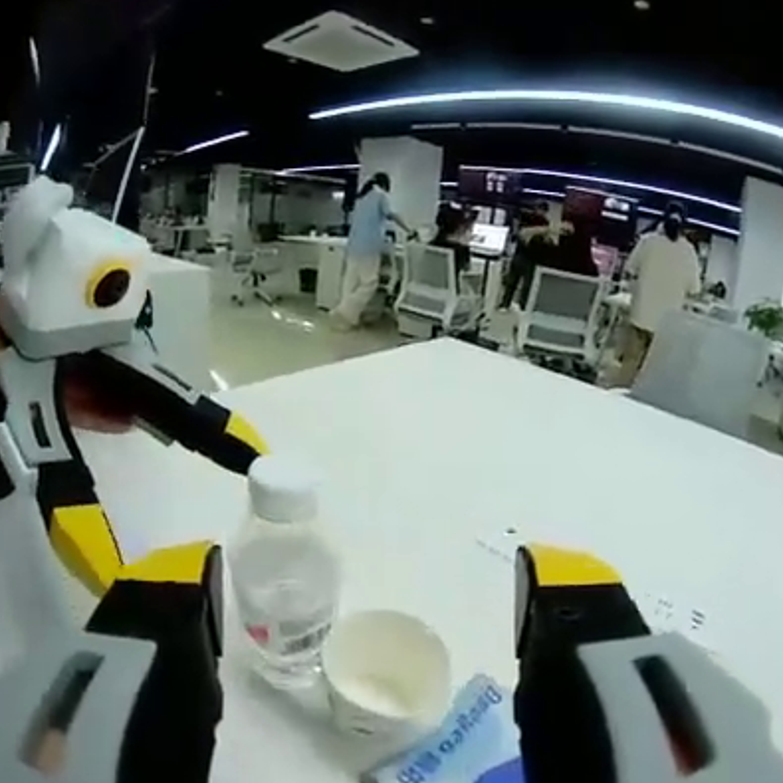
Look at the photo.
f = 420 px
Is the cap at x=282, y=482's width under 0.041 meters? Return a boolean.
True

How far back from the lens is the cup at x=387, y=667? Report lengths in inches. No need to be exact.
The camera is 7 inches from the cup at x=387, y=667.

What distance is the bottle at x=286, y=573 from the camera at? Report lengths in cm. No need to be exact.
It's 17 centimeters away.

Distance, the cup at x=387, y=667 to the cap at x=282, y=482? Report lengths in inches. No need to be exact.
That's roughly 5 inches.

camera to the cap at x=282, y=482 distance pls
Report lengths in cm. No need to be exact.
It's 17 centimeters away.

